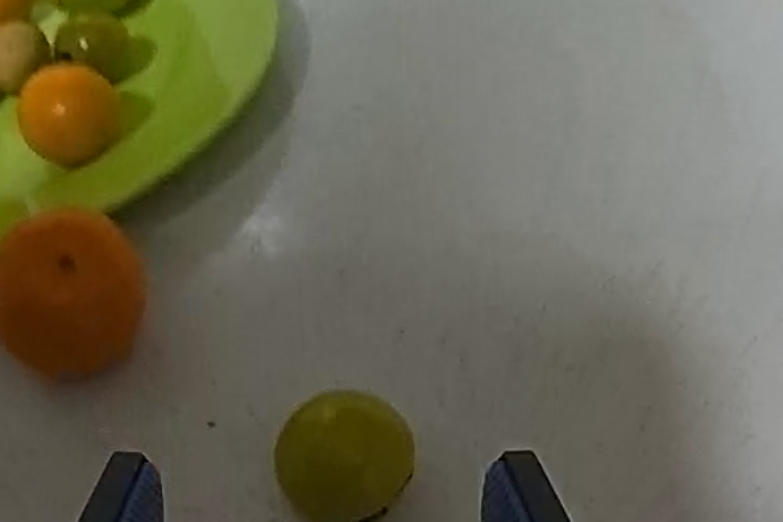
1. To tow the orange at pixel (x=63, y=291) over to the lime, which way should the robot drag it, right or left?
Right
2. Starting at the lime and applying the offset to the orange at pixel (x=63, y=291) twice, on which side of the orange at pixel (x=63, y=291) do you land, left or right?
Left
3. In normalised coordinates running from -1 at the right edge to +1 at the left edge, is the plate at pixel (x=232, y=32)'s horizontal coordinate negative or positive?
Positive
